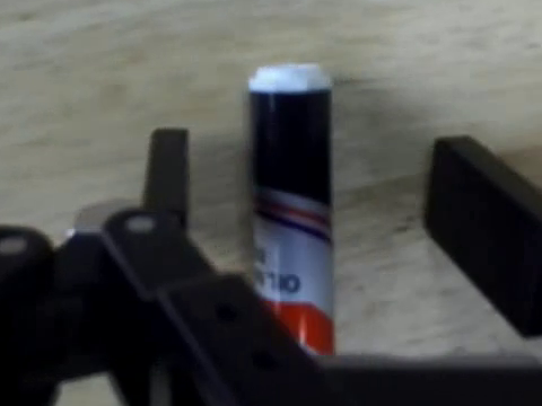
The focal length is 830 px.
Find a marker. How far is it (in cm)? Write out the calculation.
Location: (290, 88)
Opposite edges: (254, 210), (331, 209)
Apparent size = √((331 − 254)² + (210 − 209)²) = 77 px
Real size ≈ 1.5 cm
Distance from the camera = focal length × real size / apparent size = 830 × 1.5 / 77 = 16.2 cm
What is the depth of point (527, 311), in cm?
12.9
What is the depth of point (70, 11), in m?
0.169
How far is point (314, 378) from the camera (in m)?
0.083
